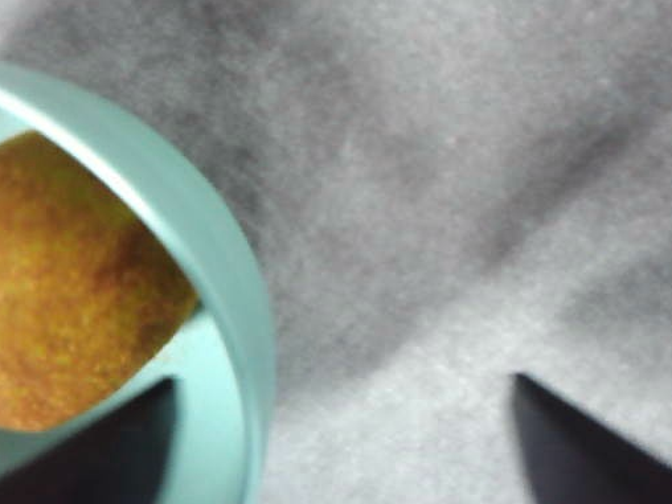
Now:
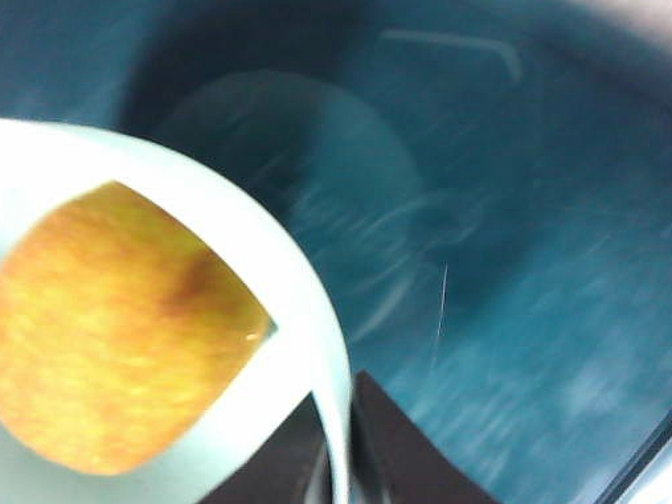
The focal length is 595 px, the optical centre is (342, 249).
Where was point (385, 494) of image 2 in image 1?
on the gripper
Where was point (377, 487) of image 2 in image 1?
on the gripper
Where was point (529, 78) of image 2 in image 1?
out of view
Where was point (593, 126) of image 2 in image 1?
out of view
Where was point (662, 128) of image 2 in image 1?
out of view
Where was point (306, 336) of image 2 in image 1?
moved
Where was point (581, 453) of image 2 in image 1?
out of view
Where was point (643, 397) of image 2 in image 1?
out of view
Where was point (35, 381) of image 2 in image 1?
moved
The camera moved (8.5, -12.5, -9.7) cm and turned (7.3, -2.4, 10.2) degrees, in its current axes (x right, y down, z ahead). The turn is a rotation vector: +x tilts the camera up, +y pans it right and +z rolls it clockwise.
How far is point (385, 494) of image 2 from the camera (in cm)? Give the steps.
Match in image 1: it moves with the camera, so can't triangulate
Estimated depth ≈ 8.2 cm
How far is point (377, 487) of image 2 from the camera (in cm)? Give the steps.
Match in image 1: it moves with the camera, so can't triangulate
Estimated depth ≈ 8.8 cm
